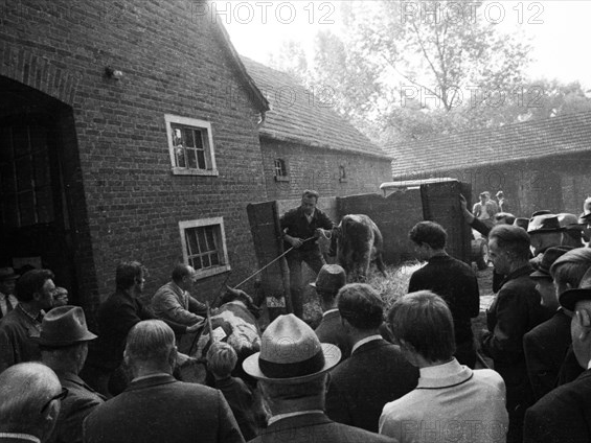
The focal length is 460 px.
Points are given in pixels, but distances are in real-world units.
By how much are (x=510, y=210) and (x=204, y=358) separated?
22528 millimetres

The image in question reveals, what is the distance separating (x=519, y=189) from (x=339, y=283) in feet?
75.0

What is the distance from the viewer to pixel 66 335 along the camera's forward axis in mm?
2775

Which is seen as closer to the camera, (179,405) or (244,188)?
(179,405)

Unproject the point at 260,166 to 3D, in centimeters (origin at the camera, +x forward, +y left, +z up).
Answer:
(1089, 81, 129)

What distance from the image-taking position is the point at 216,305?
807 cm

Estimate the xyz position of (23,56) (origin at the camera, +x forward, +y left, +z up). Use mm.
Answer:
(5680, 3343, 2025)

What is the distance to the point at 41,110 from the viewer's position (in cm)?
653

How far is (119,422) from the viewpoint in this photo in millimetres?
2124

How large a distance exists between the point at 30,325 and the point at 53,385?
218 cm

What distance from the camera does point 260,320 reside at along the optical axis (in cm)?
792

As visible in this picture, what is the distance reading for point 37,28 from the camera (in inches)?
234

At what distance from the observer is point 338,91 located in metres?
40.2

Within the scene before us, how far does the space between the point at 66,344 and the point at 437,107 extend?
39834 mm

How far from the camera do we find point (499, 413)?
196 centimetres

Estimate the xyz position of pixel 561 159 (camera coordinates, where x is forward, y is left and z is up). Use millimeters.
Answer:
(22905, -13113, 3073)

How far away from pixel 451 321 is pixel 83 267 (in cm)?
570

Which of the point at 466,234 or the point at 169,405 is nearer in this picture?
the point at 169,405

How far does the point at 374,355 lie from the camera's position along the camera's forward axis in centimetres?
248

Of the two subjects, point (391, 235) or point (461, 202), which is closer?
point (461, 202)

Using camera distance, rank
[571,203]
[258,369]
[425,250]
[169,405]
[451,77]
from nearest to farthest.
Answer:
1. [258,369]
2. [169,405]
3. [425,250]
4. [571,203]
5. [451,77]

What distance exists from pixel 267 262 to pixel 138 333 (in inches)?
199

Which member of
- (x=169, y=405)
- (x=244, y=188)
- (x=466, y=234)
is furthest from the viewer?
(x=244, y=188)
